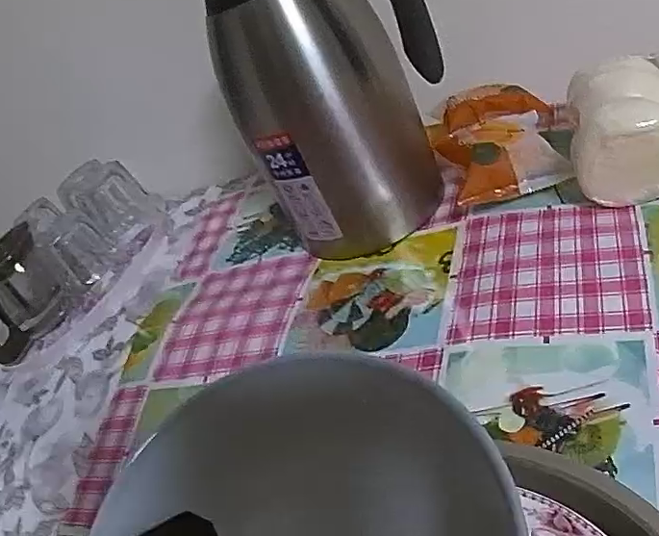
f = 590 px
The Euclidean distance from the bowl at (320, 525) to the jug at (320, 92) measures 30.6 cm.
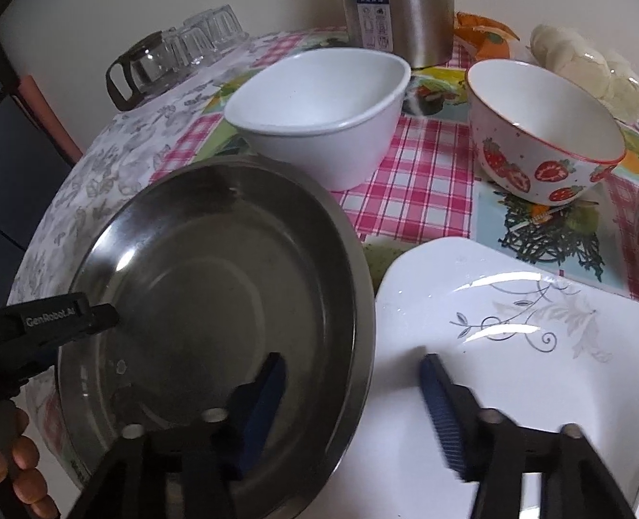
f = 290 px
The Euclidean distance from point (300, 377) to the white square plate at (535, 374) measures 11.7 cm.
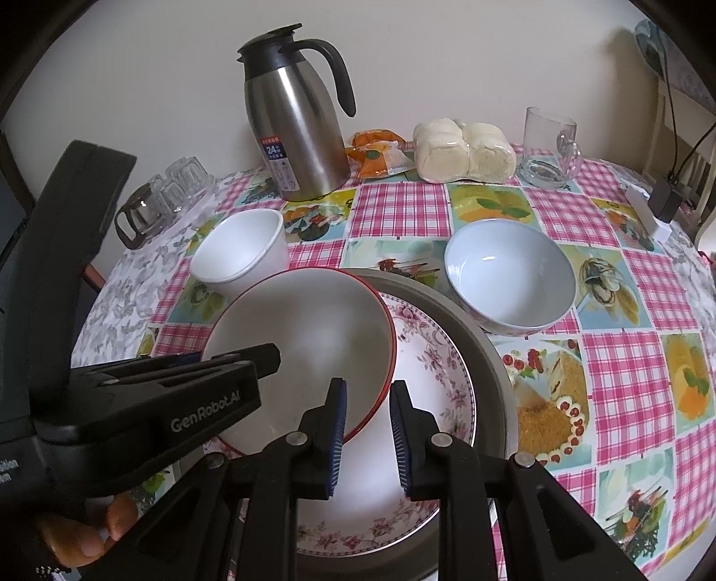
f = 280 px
The Euclidean distance from point (286, 445) to the floral plate at (430, 380) measures 12.3 cm.
